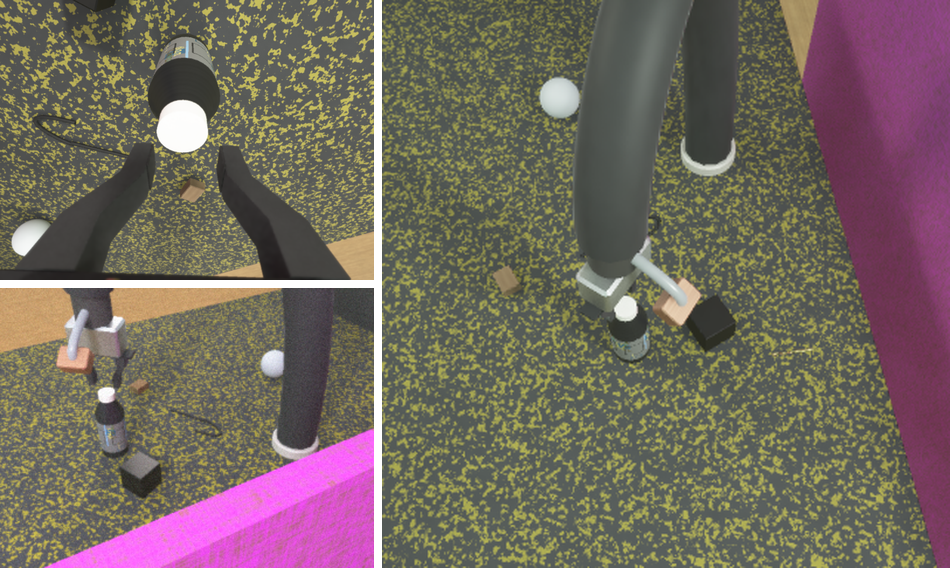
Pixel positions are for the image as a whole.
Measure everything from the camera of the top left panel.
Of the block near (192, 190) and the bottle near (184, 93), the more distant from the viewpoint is the block.
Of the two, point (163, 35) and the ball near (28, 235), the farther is the ball near (28, 235).
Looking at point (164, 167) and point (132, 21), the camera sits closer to point (132, 21).
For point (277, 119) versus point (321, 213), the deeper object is point (321, 213).
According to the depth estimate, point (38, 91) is 254 millimetres from the camera.
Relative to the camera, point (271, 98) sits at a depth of 257 millimetres.
